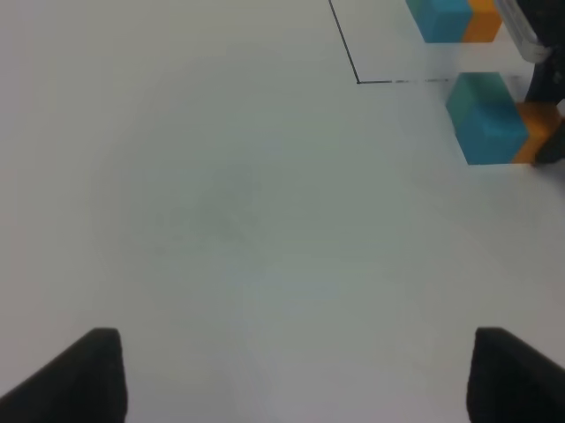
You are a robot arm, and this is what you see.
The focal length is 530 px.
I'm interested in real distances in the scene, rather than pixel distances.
How much is the distance from the point at <77, 44> to the point at <335, 306>?
Answer:
Approx. 0.354 m.
the point at <286, 151> vs the point at <242, 382>, which is further away
Answer:
The point at <286, 151>.
Give the depth of the point at <335, 306> relative to the camera.
Answer:
Approx. 0.382 m.
Guess how far the point at <77, 44> is from the lens.
Answer:
Approx. 0.516 m.
What depth would a depth sensor at the camera report for the point at <263, 253>?
Answer:
Approx. 0.401 m.
Find the depth of the point at <54, 315>.
Answer:
Approx. 0.355 m.
What's the distance to the point at <407, 144> from the camera position?
Answer:
Approx. 0.486 m.
